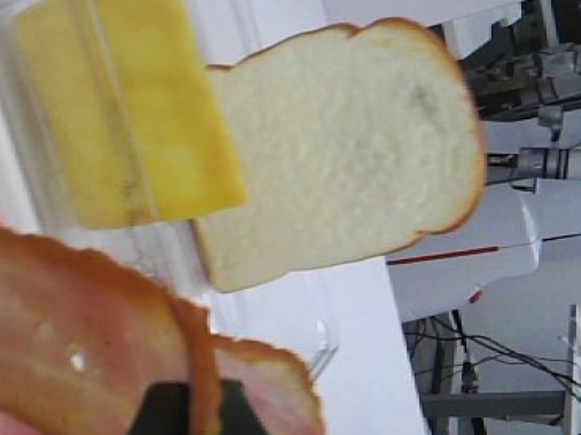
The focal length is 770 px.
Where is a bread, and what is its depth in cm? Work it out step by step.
Position in the image: (352, 121)
Edges: (302, 35), (358, 257)
Size in pixels = sqrt((358 - 302)^2 + (257 - 35)^2) = 229 px
Real size ≈ 10.0 cm
Distance from the camera = focal length * real size / size in pixels = 770 * 10.0 / 229 = 33.6 cm
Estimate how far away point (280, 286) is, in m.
0.398
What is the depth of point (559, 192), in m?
1.592
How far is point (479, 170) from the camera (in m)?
0.325
